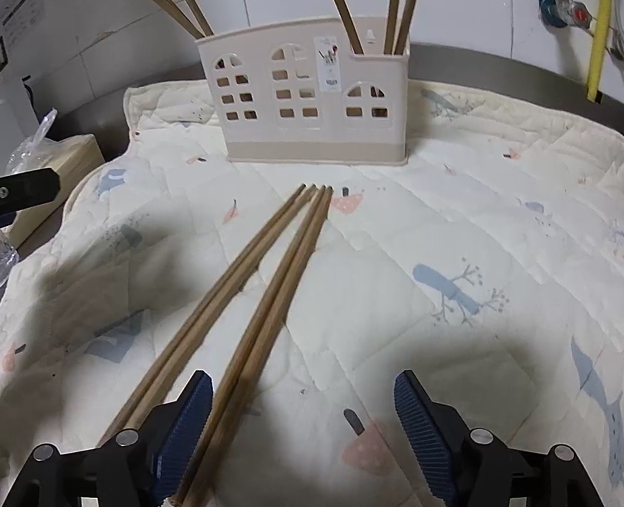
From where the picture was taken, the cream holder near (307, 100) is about 25.9 cm away.
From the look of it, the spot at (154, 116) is 39.6 cm from the camera.
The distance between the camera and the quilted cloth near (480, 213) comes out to 22.1 cm.
